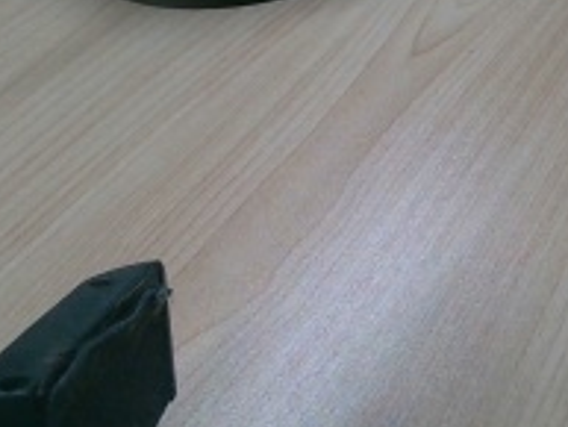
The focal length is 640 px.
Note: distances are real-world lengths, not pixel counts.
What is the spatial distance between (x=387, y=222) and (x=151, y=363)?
0.085 metres

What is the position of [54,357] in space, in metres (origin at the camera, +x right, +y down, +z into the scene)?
(-0.025, 0.016, 0.072)

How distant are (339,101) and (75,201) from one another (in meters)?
0.082

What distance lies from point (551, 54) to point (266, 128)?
0.300 ft

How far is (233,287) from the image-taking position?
0.517 feet

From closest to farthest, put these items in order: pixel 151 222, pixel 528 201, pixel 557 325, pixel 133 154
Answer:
1. pixel 557 325
2. pixel 528 201
3. pixel 151 222
4. pixel 133 154

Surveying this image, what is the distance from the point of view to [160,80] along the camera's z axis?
222 millimetres

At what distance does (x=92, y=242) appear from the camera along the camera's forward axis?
0.176m

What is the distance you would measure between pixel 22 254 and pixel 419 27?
141 millimetres

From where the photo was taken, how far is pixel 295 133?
191 millimetres

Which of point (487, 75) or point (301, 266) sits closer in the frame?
point (301, 266)

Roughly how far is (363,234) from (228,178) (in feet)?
0.147

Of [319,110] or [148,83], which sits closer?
[319,110]

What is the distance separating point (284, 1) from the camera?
241mm

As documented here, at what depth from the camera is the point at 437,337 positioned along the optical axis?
137 millimetres

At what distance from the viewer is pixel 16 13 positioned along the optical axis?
27.1 centimetres

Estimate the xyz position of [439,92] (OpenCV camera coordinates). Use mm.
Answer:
(47, -36, 192)

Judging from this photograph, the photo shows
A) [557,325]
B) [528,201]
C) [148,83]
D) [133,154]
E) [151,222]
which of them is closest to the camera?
[557,325]

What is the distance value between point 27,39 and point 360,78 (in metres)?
0.132

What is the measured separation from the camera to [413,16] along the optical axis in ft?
0.727

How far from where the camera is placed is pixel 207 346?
147 millimetres

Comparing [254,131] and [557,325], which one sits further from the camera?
[254,131]

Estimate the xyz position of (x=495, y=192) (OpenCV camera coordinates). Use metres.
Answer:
(0.055, -0.005, 0.162)
